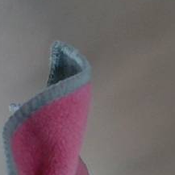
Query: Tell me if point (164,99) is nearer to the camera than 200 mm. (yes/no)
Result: no
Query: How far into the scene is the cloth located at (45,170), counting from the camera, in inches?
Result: It's roughly 5 in from the lens.
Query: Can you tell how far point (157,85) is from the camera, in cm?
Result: Looks like 42 cm.
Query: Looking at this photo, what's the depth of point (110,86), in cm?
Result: Roughly 43 cm.
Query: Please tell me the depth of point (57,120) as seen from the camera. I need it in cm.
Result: Roughly 13 cm from the viewpoint.
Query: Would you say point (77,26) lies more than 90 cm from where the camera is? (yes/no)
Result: no
